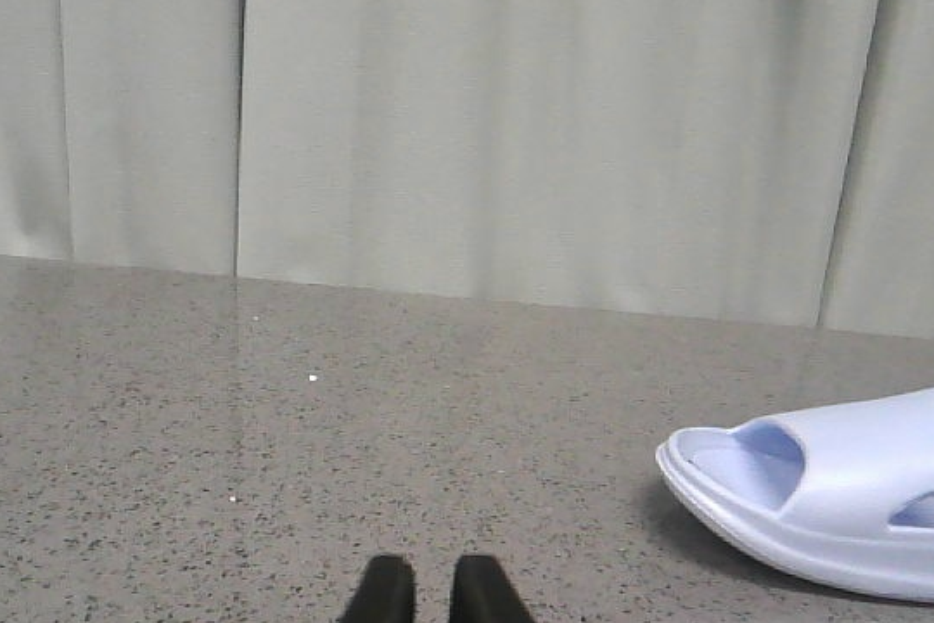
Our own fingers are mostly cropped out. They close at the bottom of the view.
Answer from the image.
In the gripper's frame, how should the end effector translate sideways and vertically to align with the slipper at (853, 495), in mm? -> Go 145 mm right and 70 mm down.
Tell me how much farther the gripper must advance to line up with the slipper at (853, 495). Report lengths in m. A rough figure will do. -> That'd be 0.16 m.
